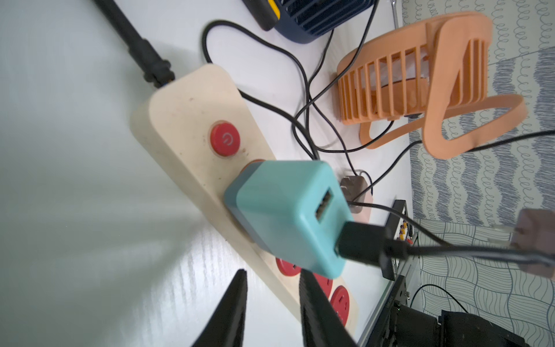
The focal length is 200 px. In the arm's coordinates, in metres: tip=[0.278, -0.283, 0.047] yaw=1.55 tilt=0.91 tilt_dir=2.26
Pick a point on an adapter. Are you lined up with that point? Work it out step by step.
Adapter: at (284, 199)
Spot straight below the gripper: (228, 256)
Offset right in the image ≈ -0.022 m, ignoring height (the point only appears right of the landing spot because of the viewpoint)
Offset up in the image ≈ 0.040 m
Image right, in the arm's axes = (cos(yaw), sin(yaw)) = (cos(1.55), sin(1.55)) = (0.021, 1.000)
Image up, in the arm's axes = (-sin(yaw), cos(yaw)) = (-1.000, 0.021)
Move = offset right × image right + offset up × image up = -0.022 × (0.021, 1.000) + 0.040 × (-1.000, 0.021) = (-0.040, -0.021) m
New position = tip + move = (0.278, -0.283) + (-0.040, -0.021) = (0.238, -0.304) m
Distance to move = √((-0.040)² + (-0.021)²) = 0.045 m
Lined up (within 0.02 m)? 0.045 ≥ 0.02, so no
